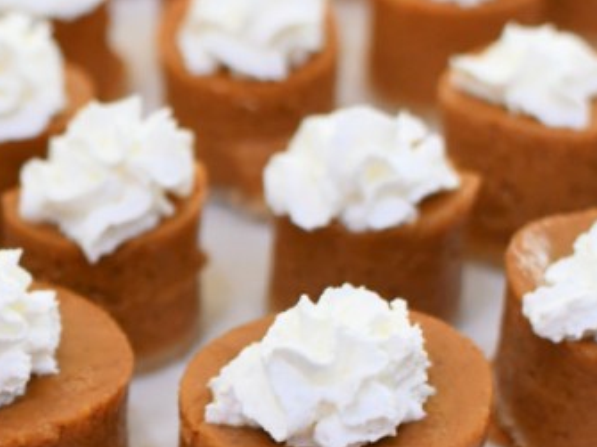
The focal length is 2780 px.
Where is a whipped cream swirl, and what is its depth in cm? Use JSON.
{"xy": [328, 374], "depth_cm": 47.3}
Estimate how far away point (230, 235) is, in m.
0.598
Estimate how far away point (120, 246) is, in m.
0.540
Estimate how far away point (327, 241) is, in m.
0.541
